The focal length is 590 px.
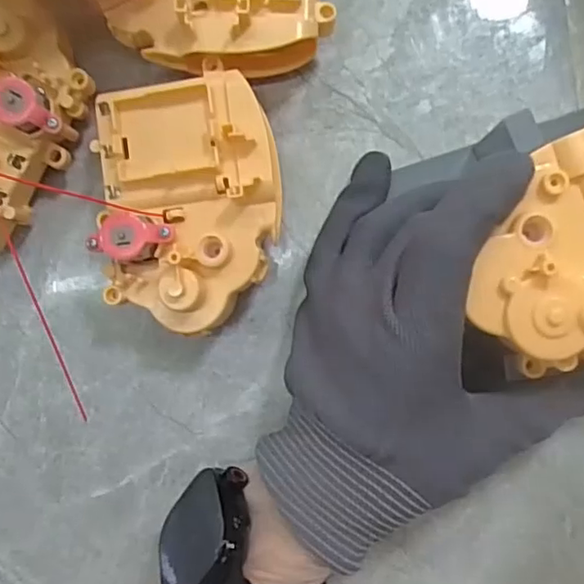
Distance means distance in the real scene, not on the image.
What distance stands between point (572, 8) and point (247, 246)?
0.565 ft

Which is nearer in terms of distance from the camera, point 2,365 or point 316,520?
point 316,520

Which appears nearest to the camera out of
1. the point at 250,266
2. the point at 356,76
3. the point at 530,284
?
the point at 530,284

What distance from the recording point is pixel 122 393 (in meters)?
0.262

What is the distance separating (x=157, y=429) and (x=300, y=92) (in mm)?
160

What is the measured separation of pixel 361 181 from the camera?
0.246m

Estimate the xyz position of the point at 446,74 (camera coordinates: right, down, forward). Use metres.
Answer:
(0.066, -0.093, 0.255)

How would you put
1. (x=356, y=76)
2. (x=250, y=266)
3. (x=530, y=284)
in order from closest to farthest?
(x=530, y=284) → (x=250, y=266) → (x=356, y=76)

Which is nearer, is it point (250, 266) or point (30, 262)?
point (250, 266)

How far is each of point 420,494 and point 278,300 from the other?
3.97 inches

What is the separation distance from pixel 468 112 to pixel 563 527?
7.11 inches

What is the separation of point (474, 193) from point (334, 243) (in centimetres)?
6.4

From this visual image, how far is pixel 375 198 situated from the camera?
240mm

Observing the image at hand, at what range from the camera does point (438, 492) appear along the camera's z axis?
0.669 feet

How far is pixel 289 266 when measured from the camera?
0.261 m

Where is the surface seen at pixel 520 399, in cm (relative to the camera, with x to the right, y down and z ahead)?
(8.0, 3.7, 20.6)

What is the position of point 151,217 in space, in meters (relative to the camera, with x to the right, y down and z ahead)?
(-0.054, -0.029, 0.229)

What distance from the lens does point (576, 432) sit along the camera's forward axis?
0.251 meters

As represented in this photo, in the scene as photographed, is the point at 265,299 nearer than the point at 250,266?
No

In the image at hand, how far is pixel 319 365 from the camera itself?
0.212m

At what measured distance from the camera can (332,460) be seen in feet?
0.668

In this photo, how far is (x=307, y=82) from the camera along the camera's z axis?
257mm

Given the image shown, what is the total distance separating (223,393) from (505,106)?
17.3cm
